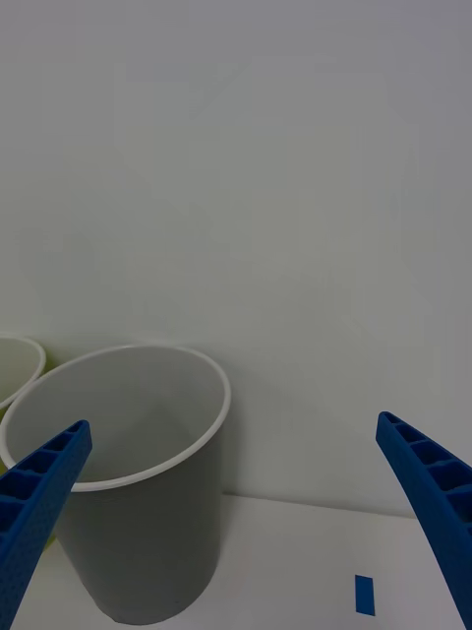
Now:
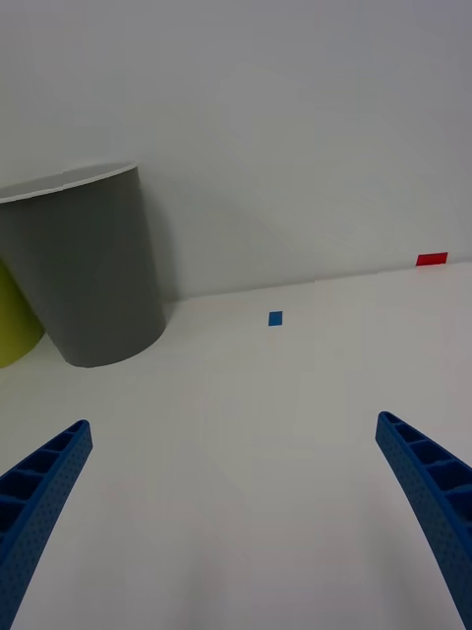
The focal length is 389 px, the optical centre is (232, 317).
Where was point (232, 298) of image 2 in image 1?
[305, 518]
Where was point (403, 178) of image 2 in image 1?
out of view
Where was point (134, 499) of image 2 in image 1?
out of view
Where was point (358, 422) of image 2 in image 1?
out of view
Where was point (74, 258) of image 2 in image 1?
[128, 537]
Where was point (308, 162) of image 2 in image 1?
[441, 400]
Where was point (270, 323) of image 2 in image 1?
[359, 603]
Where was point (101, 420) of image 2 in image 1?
out of view
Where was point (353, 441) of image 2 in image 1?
out of view
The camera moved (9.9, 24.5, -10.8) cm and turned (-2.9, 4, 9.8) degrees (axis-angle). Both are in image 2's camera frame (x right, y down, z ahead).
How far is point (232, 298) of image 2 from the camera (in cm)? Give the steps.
Match in image 1: (305, 518)
Lens distortion: small
Without the rotation = (305, 518) rotated by (2.9, -4, -9.8) degrees = (306, 479)
Disparity in y = 479 - 298 = 181 px
Pixels from centre = 479 - 317 = 162 px
Depth = (focal length · move down - pixels from centre · move ahead) / disparity = (389 · 24.5 - 162 · (-10.8)) / 181 = (9530.5 - (-1749.6)) / 181 = 11280.1 / 181 = 62.3 cm
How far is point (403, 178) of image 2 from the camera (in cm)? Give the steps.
Match in image 1: out of view, so can't triangulate
Depth ≈ 53.7 cm
